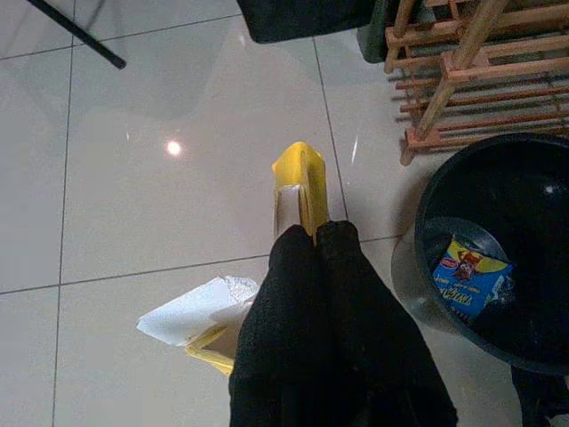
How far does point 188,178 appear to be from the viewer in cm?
76.7

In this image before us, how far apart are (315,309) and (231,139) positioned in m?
0.739

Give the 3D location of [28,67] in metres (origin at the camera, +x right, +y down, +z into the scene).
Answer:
(-0.628, -0.356, 0.886)

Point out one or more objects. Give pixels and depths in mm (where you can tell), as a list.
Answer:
- crumpled white paper (195, 310)
- flat yellow packet (300, 182): 125 mm

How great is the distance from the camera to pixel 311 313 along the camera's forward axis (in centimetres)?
6.4

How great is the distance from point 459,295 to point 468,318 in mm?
37

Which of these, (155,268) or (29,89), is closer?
(155,268)

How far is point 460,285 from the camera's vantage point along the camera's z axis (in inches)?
23.37

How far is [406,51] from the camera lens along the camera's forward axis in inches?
26.53

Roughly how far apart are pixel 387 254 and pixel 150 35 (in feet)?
2.419

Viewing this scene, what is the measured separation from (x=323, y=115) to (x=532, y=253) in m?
0.455

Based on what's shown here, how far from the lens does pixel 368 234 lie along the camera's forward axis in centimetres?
69.0

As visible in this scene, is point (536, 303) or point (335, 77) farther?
point (335, 77)

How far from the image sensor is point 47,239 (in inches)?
30.79

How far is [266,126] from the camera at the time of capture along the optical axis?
0.770m

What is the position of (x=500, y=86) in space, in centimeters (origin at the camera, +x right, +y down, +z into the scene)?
(43.0, -25.1, 71.7)

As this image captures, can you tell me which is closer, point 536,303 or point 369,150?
point 536,303

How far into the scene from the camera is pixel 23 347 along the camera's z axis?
29.25 inches
